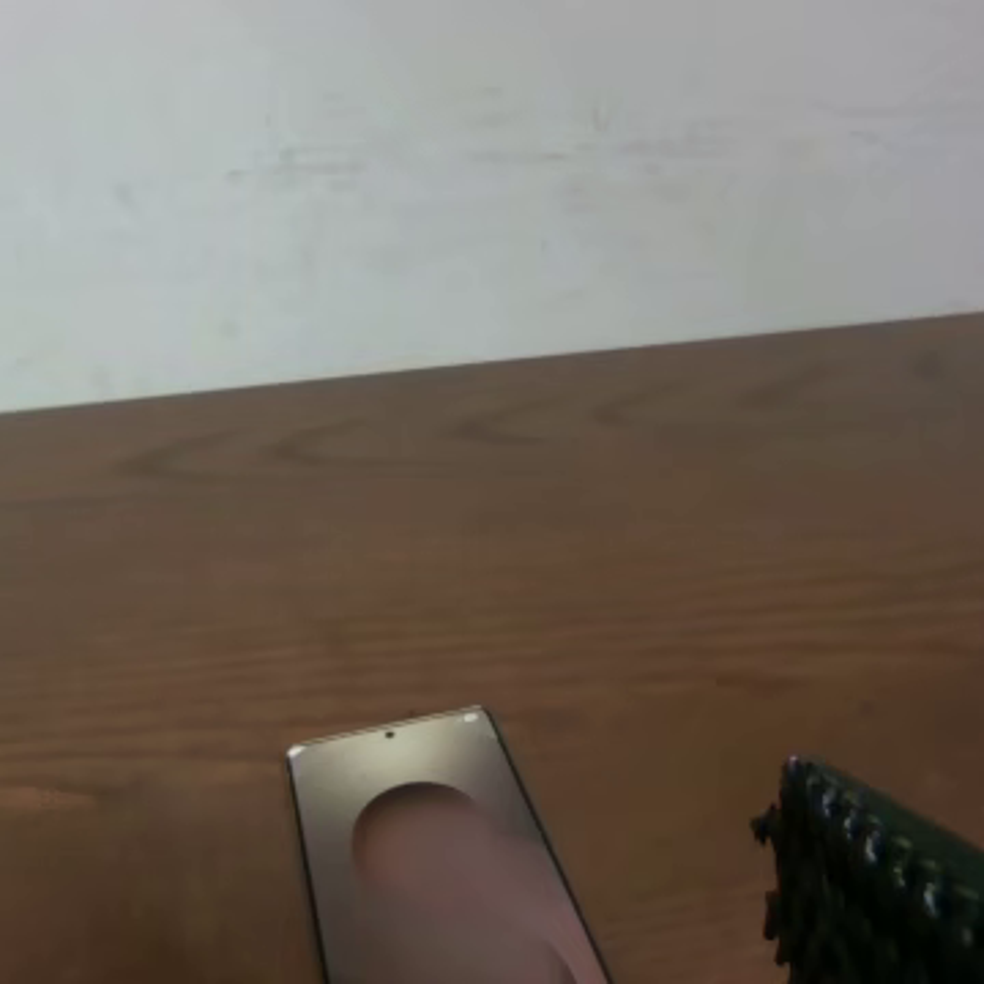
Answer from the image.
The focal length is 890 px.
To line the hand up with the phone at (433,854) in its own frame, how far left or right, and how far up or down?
Right: 2.0 centimeters, down: 15.6 centimeters
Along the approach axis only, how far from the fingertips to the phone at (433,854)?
Around 13.3 centimeters
